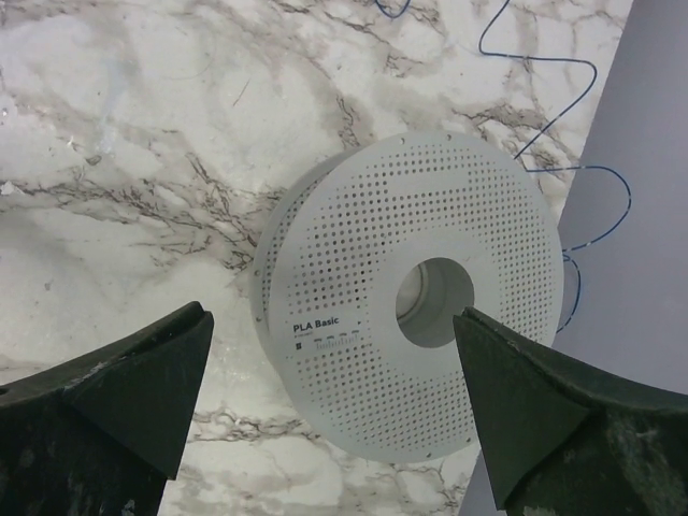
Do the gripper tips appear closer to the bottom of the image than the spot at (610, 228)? Yes.
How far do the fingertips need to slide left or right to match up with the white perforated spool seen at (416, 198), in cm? It's 4.5 cm to the right.
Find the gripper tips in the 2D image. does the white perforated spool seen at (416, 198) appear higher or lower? The white perforated spool seen at (416, 198) is higher in the 2D image.
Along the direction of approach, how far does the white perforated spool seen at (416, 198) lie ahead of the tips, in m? Estimated 0.098 m.
